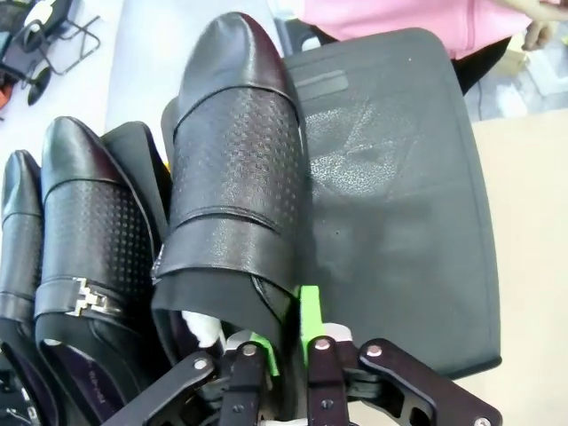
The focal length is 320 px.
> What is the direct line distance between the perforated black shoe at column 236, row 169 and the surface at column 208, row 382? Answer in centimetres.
9.1
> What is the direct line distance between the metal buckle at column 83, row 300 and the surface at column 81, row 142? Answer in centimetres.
12.5
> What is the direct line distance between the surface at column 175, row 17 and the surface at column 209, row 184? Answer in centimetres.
201.4
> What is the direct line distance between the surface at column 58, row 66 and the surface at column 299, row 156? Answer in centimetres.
279.9
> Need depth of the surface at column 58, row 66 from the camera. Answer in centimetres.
190.5
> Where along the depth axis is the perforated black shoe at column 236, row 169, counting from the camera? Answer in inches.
5.7
